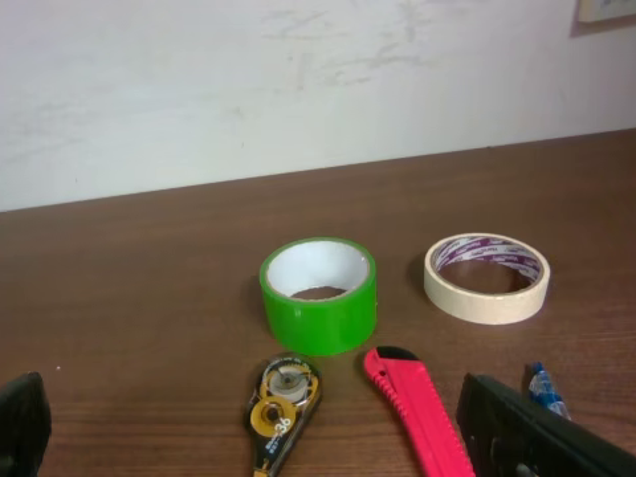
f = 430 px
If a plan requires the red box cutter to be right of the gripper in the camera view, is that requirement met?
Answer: Yes
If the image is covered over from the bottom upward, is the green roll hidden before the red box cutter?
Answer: No
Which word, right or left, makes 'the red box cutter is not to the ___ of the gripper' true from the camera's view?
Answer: Left
